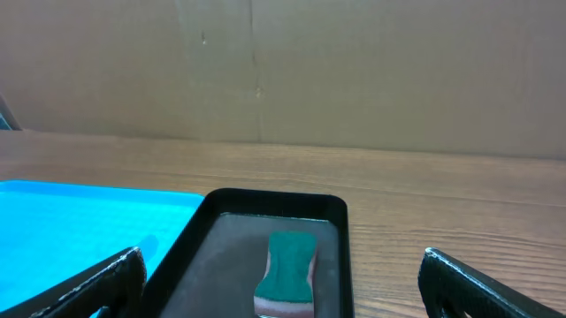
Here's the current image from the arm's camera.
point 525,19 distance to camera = 0.450 m.
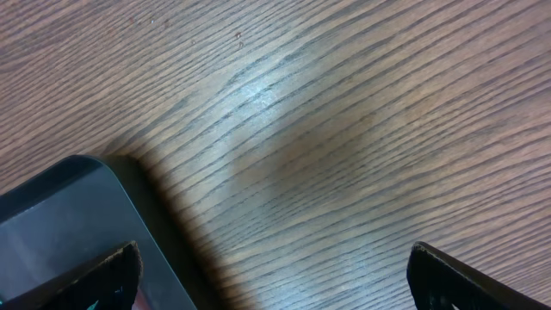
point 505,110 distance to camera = 0.190 m.
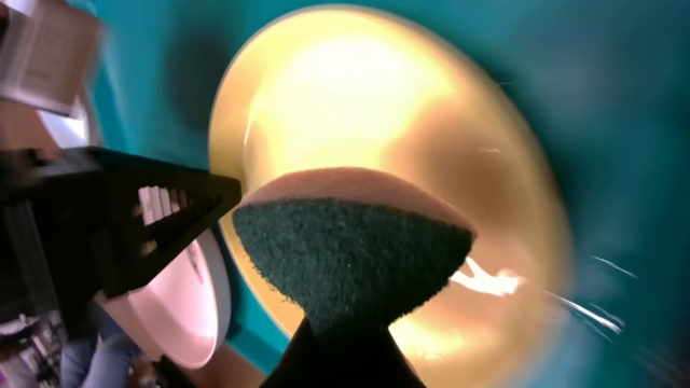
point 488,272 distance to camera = 0.134 m.
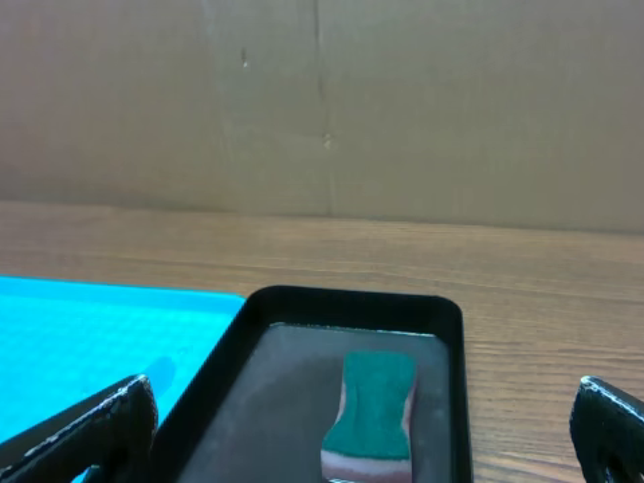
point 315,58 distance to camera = 0.554 m.
